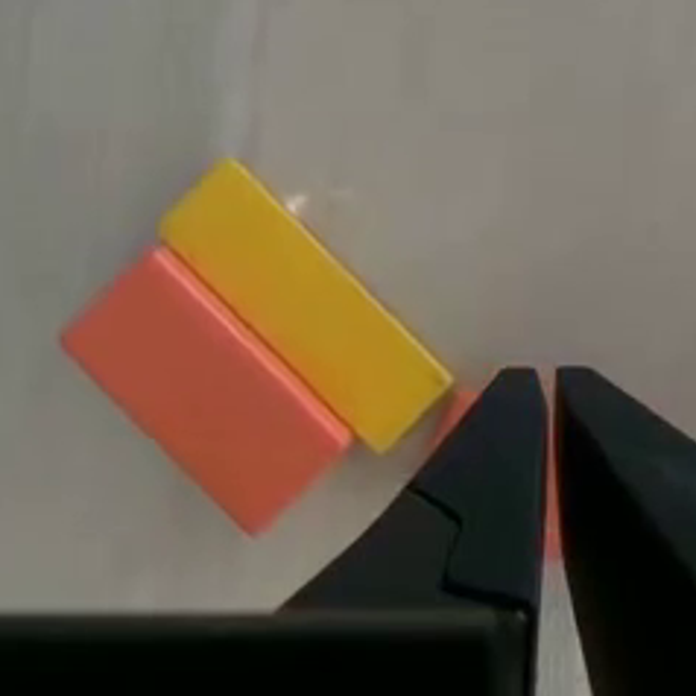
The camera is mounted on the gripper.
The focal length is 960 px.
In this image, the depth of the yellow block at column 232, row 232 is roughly 8.6 in.
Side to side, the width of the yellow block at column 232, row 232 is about 1.0 in.
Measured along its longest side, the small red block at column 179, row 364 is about 2.4 in.
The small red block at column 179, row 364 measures 1.2 in across.
